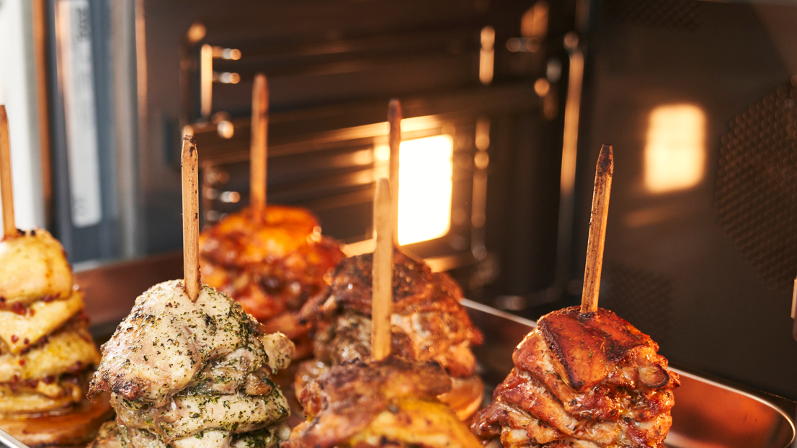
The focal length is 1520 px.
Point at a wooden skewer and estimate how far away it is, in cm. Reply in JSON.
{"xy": [383, 272], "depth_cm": 61.0}
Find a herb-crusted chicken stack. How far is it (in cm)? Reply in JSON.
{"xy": [191, 402], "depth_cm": 72.7}
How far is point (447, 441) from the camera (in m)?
0.609
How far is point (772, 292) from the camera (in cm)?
83.3
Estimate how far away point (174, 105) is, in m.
0.920
